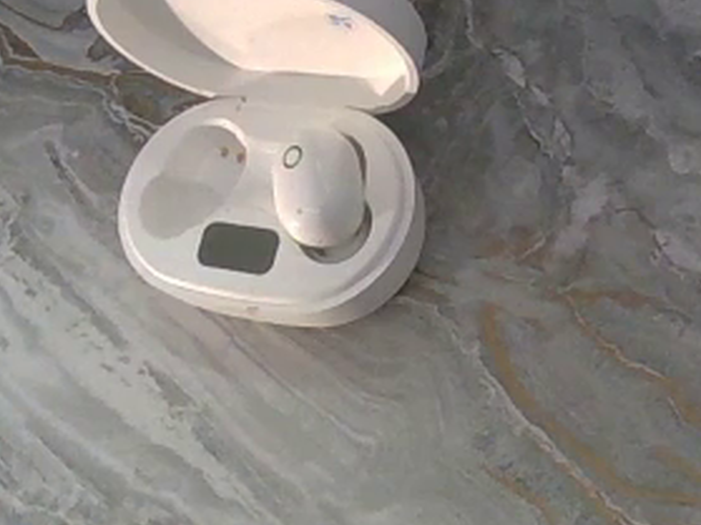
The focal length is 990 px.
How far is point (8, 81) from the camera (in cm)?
22.8
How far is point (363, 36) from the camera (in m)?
0.158
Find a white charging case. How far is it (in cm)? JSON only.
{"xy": [285, 31], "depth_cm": 16.8}
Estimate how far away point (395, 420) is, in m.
0.178
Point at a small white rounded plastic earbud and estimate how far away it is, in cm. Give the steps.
Location: (320, 184)
Endpoints: (313, 128), (324, 248)
Span in the image = √((324 − 313)² + (248 − 128)²) = 121 px
Real span ≈ 2.1 cm
Depth = focal length × real span ÷ span in the image = 990 × 2.1 ÷ 121 = 17.2 cm
